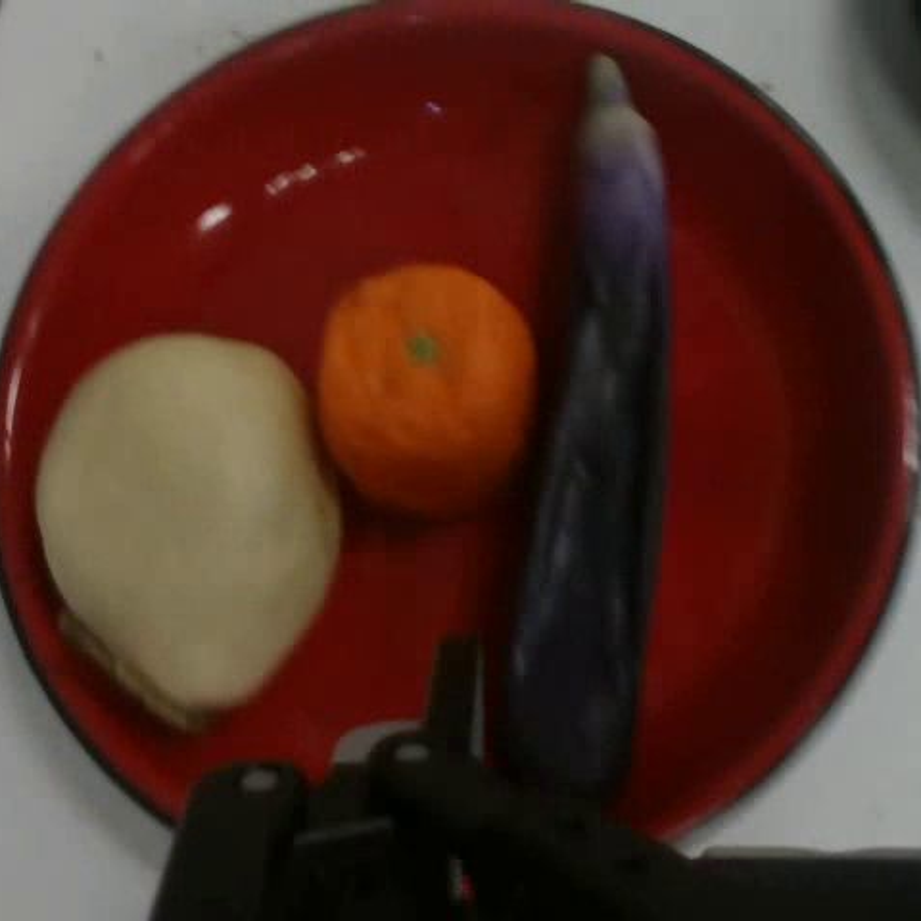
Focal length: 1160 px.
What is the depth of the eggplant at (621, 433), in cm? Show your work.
Physical size ≈ 3.2 cm
Edge pixels: (547, 423), (665, 440)
Size in the image = sqrt((665 - 547)^2 + (440 - 423)^2) = 119 px
Depth = focal length * physical size / size in the image = 1160 * 3.2 / 119 = 31.2 cm
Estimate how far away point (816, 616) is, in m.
0.30
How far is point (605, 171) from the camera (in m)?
0.32
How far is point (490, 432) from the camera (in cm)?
30.0
